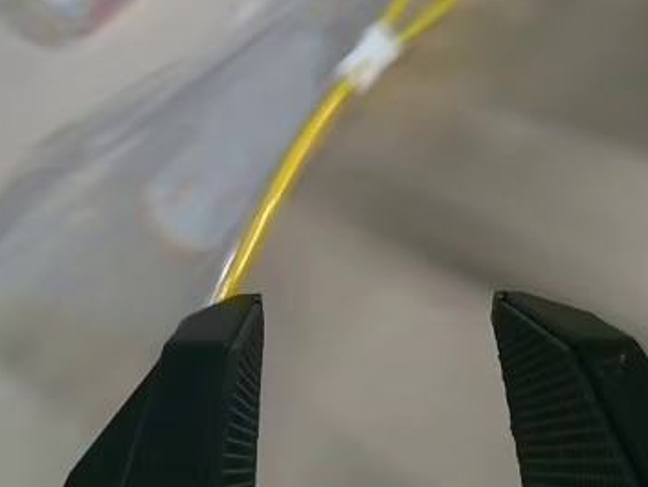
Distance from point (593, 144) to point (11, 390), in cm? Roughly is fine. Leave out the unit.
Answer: 18
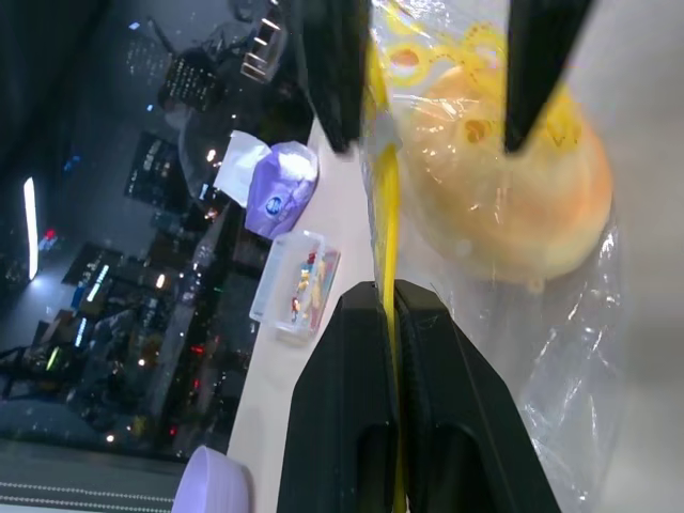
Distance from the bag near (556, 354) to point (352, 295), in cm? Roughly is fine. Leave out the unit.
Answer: 12
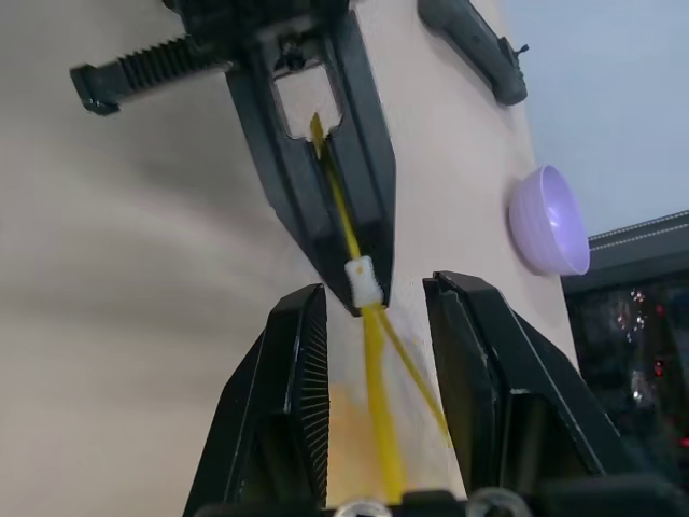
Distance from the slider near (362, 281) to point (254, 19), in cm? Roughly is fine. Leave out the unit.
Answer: 7
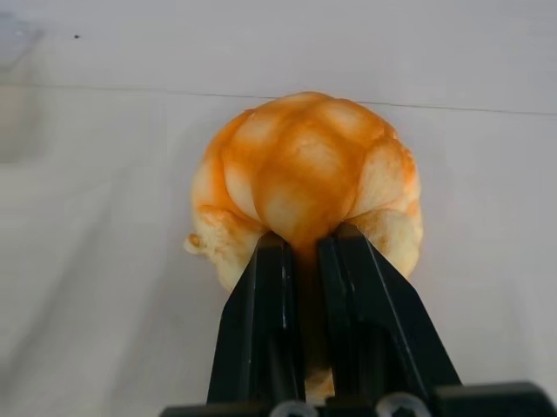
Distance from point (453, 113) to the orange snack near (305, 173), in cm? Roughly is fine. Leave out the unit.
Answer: 11
